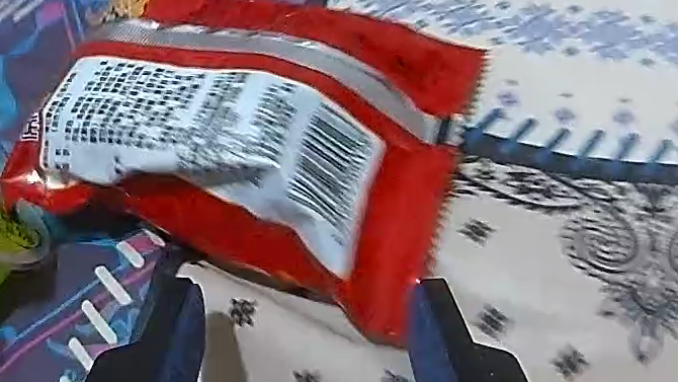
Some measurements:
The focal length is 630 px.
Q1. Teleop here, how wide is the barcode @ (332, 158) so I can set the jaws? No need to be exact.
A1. 15 millimetres

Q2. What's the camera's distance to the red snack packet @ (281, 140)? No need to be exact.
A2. 134 millimetres

